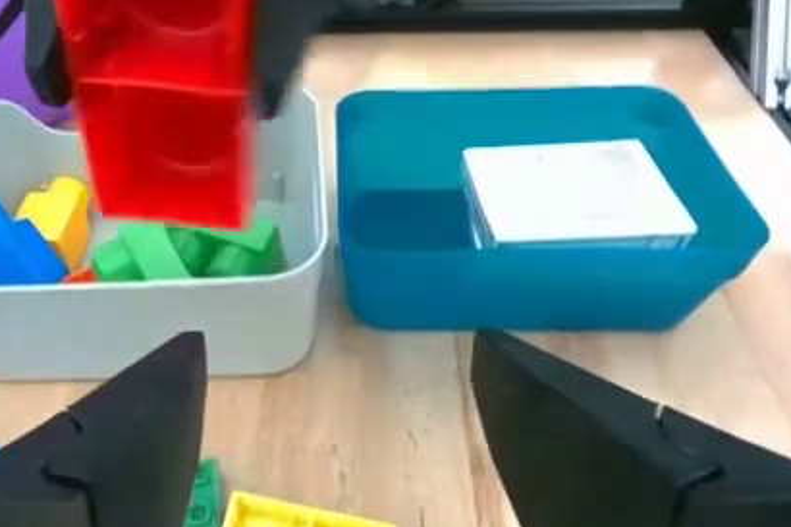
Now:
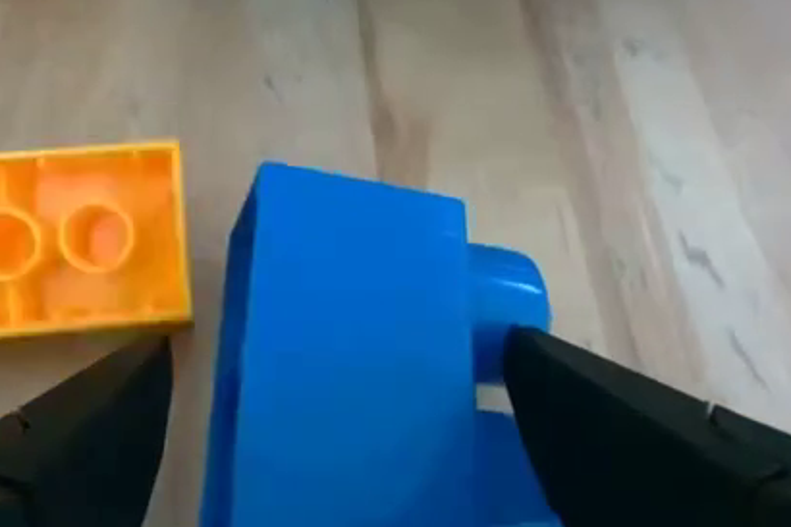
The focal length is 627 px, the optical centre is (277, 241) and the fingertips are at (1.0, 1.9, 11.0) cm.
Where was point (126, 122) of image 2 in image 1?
[330, 460]
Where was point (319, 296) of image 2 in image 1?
out of view
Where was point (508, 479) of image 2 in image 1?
out of view
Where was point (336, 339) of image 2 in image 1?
out of view
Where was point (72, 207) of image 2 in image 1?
out of view
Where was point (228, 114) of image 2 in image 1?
[387, 457]
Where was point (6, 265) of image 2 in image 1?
out of view
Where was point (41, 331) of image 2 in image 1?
out of view
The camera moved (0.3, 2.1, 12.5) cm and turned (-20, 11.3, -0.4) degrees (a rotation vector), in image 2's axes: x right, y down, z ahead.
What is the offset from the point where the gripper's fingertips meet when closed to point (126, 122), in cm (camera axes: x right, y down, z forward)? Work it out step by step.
Match in image 1: (330, 460)
Lens distortion: small
Without the rotation = (330, 460) rotated by (20, -11.3, 0.4) degrees = (204, 232)
Shift in y = 232 - 122 = 110 px
Pixels from centre = 232 - 241 = -9 px
Depth = (focal length · move down - pixels from centre · move ahead) / shift = (627 · 2.1 - (-9) · 12.5) / 110 = (1316.7 - (-112.5)) / 110 = 1429.2 / 110 = 13.0 cm
Right of the camera = (x - centre x) · depth / focal length = (126 - 277) · 13.0 / 627 = -3.1 cm
Down from the camera = (y - centre y) · depth / focal length = (122 - 241) · 13.0 / 627 = -2.5 cm
From the fingertips = (right, down, depth) - fingertips = (-3.1, -2.5, 13.0) - (1.0, 1.9, 11.0) = (-4.1, -4.4, 2.0) cm
Between the fingers? no
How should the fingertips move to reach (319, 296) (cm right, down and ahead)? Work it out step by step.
Match in image 1: out of view, so can't triangulate
Depth by eye ≈ 9.1 cm
Right of the camera = (x - centre x) · depth / focal length = (319 - 277) · 9.1 / 627 = 0.6 cm
Down from the camera = (y - centre y) · depth / focal length = (296 - 241) · 9.1 / 627 = 0.8 cm
From the fingertips = (right, down, depth) - fingertips = (0.6, 0.8, 9.1) - (1.0, 1.9, 11.0) = (-0.4, -1.1, -1.9) cm
Between the fingers? maybe
